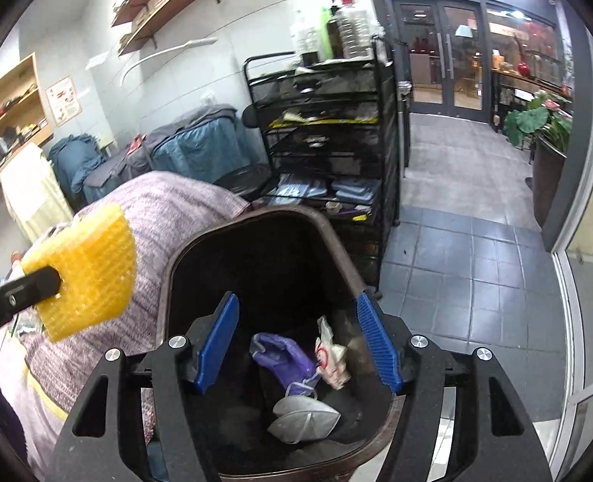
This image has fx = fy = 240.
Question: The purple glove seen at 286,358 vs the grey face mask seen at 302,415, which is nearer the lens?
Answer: Between the grey face mask seen at 302,415 and the purple glove seen at 286,358, the nearer to the camera turns out to be the grey face mask.

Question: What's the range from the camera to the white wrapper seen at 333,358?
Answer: From the lens, the white wrapper seen at 333,358 is about 34.6 cm away.

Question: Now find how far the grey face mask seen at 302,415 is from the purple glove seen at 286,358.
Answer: Taking depth into account, the purple glove seen at 286,358 and the grey face mask seen at 302,415 are 12.2 cm apart.

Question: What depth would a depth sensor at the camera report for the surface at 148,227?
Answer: The camera sees the surface at 148,227 at a depth of 27.4 cm.

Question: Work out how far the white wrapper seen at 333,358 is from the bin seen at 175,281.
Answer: The 3D distance between the white wrapper seen at 333,358 and the bin seen at 175,281 comes to 26.3 cm.

